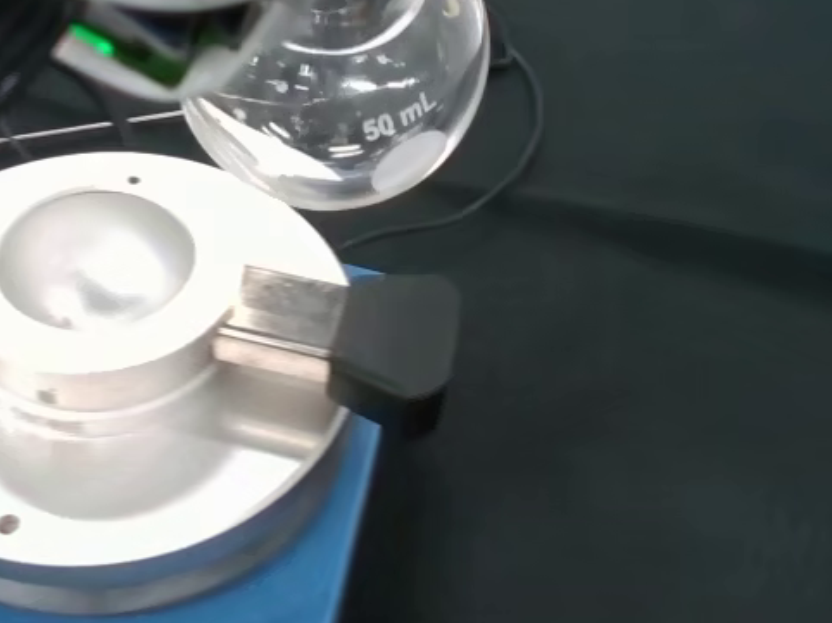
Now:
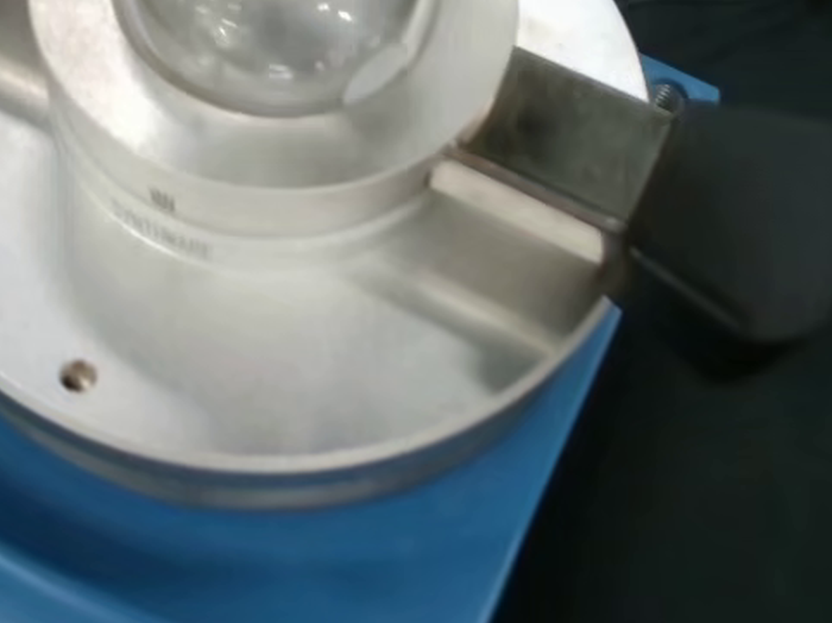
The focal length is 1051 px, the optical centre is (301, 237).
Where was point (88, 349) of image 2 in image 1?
[12, 507]
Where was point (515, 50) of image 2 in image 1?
[246, 267]
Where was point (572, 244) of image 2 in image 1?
[306, 373]
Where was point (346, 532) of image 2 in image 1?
[211, 614]
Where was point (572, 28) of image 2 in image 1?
[294, 252]
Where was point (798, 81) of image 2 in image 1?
[493, 270]
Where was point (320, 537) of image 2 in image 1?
[193, 621]
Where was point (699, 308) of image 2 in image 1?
[380, 387]
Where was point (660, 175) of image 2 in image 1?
[345, 319]
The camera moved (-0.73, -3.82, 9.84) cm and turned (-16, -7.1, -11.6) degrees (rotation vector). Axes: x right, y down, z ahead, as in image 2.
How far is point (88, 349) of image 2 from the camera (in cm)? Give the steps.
Same point in image 1: (12, 507)
Lens distortion: small
Without the rotation = (12, 507) rotated by (16, 7.1, 11.6) degrees = (137, 159)
Parallax in y = 159 - 349 = -190 px
Pixels from centre = 159 - 237 = -78 px
Depth = (focal length * move down - pixels from centre * move ahead) / parallax = (1051 * (-3.82) - (-78) * 9.84) / (-190) = (-4014.82 - (-767.52)) / (-190) = -3247.3 / (-190) = 17.1 cm
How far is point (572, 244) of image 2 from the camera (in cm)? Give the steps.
Same point in image 1: (306, 373)
Lens distortion: small
Without the rotation = (306, 373) rotated by (16, 7.1, 11.6) degrees = (439, 91)
Parallax in y = 91 - 244 = -153 px
Pixels from centre = 91 - 237 = -146 px
Depth = (focal length * move down - pixels from centre * move ahead) / parallax = (1051 * (-3.82) - (-146) * 9.84) / (-153) = (-4014.82 - (-1436.64)) / (-153) = -2578.18 / (-153) = 16.9 cm
